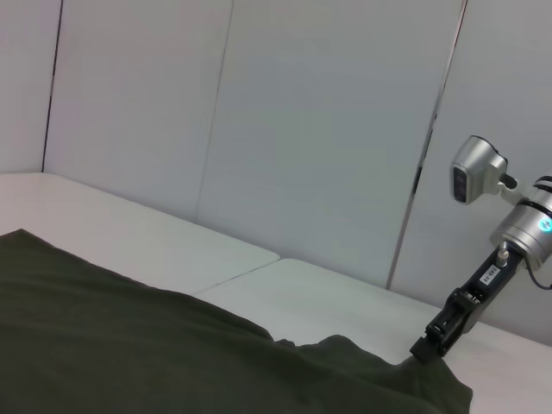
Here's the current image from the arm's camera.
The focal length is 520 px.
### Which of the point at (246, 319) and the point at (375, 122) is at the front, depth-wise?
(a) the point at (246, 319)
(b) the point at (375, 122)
a

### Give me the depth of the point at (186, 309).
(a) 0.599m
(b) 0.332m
a

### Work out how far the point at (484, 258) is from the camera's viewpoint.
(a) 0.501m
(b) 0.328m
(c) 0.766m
c

